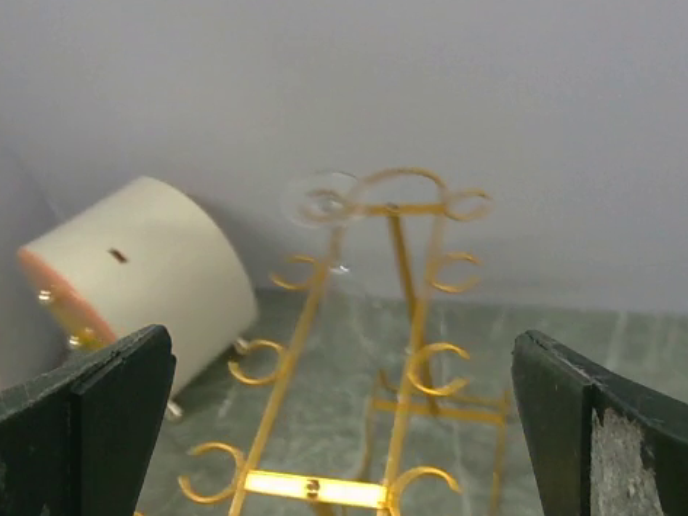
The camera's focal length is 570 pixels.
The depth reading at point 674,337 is 70.2 cm.
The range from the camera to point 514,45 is 53.9 cm.
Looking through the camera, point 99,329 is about 61.2 cm away.
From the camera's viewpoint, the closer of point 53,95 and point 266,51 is point 266,51.
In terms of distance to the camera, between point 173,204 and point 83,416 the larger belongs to point 173,204.
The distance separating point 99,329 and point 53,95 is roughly 32.3 cm.
